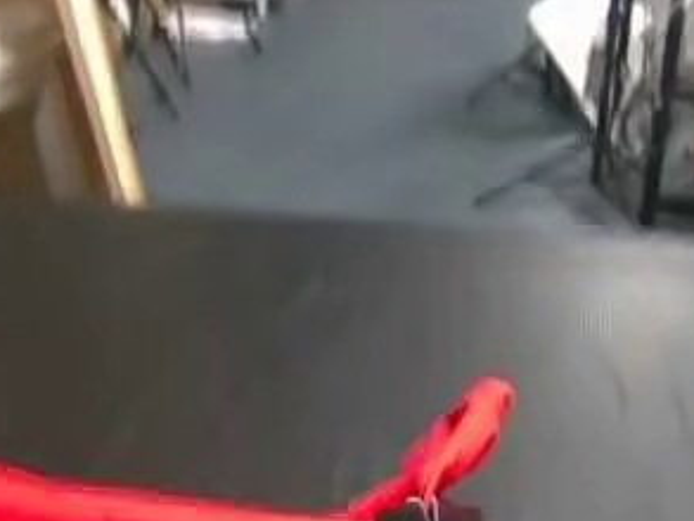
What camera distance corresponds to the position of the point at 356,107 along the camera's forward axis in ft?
10.87

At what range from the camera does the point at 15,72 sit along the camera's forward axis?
1.10 m

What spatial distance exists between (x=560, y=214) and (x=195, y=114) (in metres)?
1.69

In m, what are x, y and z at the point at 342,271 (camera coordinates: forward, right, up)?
(0.501, -0.002, -0.008)

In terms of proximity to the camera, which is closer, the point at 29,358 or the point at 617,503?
the point at 617,503

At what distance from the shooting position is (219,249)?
0.54 metres

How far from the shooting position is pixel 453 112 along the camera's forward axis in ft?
10.55

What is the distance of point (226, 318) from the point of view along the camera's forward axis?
1.518ft

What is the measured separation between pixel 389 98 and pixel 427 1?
1.82 meters

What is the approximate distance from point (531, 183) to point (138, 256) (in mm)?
2139

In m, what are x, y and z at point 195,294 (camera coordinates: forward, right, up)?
(0.487, -0.092, -0.022)

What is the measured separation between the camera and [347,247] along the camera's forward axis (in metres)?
0.53

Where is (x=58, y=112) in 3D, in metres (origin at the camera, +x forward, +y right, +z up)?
(1.237, -0.437, 0.222)

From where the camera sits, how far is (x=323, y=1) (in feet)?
16.63

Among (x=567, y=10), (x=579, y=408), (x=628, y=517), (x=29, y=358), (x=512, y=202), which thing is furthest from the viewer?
(x=567, y=10)

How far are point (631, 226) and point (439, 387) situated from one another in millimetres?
1983

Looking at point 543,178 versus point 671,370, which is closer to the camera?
point 671,370

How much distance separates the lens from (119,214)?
59.7 centimetres

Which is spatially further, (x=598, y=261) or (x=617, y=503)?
(x=598, y=261)

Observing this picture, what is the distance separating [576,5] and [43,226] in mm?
2820

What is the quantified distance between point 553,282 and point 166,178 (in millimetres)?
2466

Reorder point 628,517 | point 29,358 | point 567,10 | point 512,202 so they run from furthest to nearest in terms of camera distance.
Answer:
1. point 567,10
2. point 512,202
3. point 29,358
4. point 628,517

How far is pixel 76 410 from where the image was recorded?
0.40 m
